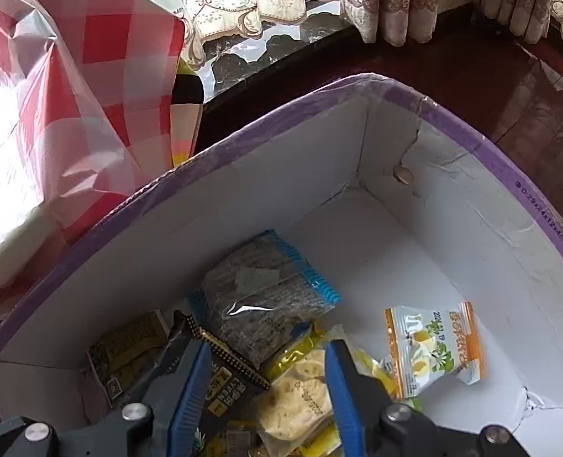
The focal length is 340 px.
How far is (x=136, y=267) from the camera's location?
0.189 m

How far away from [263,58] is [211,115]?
235mm

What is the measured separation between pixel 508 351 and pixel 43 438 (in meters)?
0.269

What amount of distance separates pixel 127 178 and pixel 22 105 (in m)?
0.094

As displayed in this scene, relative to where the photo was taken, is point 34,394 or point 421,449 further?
point 34,394

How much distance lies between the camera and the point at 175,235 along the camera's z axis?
0.191 m

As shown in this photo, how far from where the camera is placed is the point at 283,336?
0.681 feet

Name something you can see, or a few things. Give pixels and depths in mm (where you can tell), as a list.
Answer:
- box (540, 225): 137 mm
- clear-wrapped yellowish biscuit (290, 409)

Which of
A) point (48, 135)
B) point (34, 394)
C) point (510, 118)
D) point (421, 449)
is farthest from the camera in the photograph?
point (510, 118)

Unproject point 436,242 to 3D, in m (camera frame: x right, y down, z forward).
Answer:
(0.111, 0.008, 0.227)

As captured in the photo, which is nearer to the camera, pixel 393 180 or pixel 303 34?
pixel 393 180

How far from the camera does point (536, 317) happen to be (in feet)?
0.526

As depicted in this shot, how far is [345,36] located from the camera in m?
0.940

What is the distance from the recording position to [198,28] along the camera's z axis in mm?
840

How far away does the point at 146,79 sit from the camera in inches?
14.03

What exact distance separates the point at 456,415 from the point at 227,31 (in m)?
1.006

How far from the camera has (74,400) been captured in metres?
0.199

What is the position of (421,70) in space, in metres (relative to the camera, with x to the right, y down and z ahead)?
(0.469, -0.539, 0.992)
